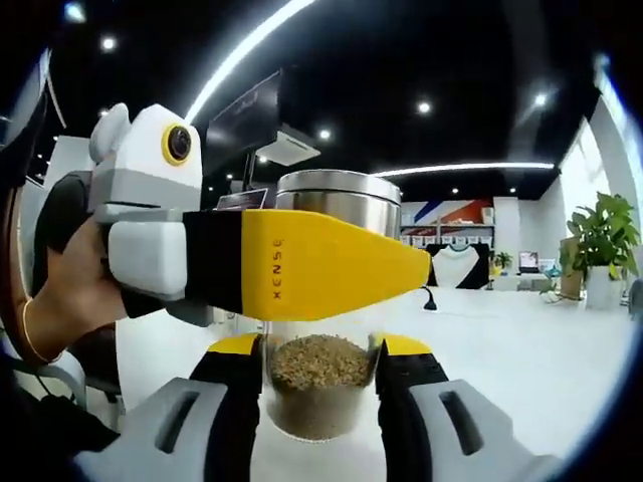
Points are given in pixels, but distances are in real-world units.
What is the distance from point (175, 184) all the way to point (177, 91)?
3421 millimetres

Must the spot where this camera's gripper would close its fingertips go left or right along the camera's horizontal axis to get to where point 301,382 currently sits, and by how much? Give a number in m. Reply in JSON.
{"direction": "left", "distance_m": 0.018}

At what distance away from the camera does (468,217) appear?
4231mm

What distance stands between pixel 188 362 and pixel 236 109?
1.01 m

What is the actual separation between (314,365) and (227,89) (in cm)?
321.5

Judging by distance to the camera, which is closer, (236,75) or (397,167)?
(236,75)

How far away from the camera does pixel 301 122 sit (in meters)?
3.02

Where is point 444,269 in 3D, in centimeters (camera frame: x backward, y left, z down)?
(-108.4, -73.8, 17.3)

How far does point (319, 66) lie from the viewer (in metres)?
1.85

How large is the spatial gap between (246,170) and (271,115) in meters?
0.32

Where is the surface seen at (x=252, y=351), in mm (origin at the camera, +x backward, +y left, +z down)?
(-80, 29, 49)

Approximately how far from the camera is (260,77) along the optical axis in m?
2.01

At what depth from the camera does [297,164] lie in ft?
15.30

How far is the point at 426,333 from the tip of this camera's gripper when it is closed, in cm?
27.8

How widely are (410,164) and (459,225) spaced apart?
6.413 ft

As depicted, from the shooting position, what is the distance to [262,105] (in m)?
0.69

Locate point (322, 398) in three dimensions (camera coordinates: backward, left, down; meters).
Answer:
(-0.072, -0.001, 0.068)

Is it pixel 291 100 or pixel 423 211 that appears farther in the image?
pixel 423 211

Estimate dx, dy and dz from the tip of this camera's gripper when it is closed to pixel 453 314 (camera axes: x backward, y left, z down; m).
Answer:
(-0.297, -0.322, 0.130)

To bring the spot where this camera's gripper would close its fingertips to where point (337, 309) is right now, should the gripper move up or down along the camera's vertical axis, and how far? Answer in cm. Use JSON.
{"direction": "up", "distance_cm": 3.9}

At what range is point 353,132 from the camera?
126.53 inches

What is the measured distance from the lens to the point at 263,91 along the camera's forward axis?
68.9 centimetres

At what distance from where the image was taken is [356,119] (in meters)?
2.86

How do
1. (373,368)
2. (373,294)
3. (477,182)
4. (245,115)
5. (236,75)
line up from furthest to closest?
(477,182) > (236,75) > (245,115) > (373,368) > (373,294)

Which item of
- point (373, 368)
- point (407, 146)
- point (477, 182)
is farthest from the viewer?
point (477, 182)

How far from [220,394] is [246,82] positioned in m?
3.05

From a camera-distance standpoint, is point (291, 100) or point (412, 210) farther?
point (412, 210)
